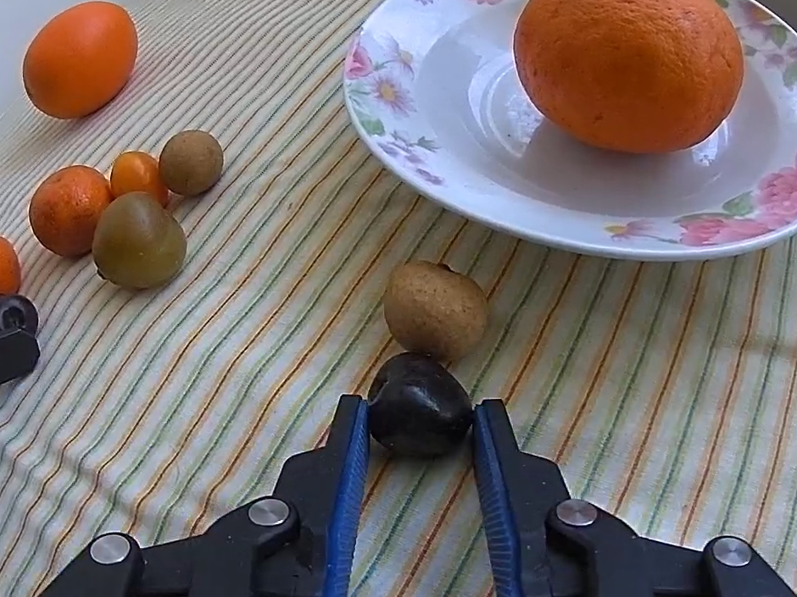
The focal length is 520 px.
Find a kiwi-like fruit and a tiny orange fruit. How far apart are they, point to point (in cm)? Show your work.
Kiwi-like fruit: pixel (432, 306), depth: about 12.3 cm
Tiny orange fruit: pixel (69, 199), depth: about 16.7 cm
Gap across the image: about 14.2 cm
Depth gap = 16.7 - 12.3 = 4.4 cm
Total distance = sqrt(gap across the image^2 + depth gap^2) = sqrt(14.2^2 + 4.4^2) = 14.9 cm
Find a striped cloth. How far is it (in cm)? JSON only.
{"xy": [677, 406], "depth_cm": 12.0}
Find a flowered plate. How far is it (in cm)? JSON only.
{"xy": [437, 104], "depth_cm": 17.3}
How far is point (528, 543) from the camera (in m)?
0.072
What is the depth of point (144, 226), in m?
0.154
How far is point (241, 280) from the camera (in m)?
0.166
